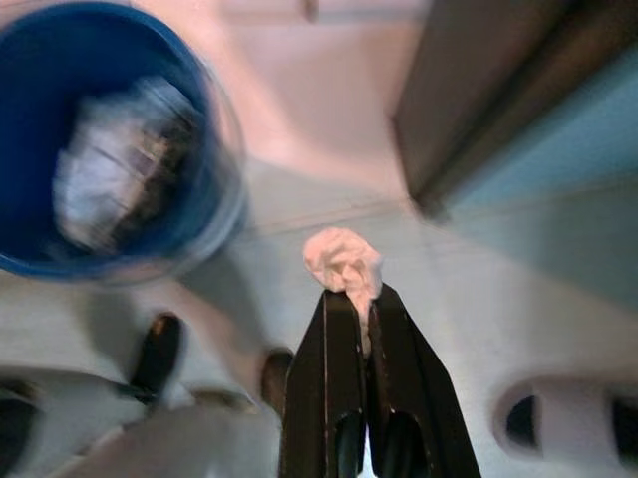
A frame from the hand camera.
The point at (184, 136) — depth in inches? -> 19.9
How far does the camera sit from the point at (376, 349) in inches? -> 3.1
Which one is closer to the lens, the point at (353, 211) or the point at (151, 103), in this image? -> point at (151, 103)
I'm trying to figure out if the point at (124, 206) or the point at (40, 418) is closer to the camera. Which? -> point at (40, 418)
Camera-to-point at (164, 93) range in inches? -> 20.5
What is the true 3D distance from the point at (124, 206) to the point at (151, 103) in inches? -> 5.5
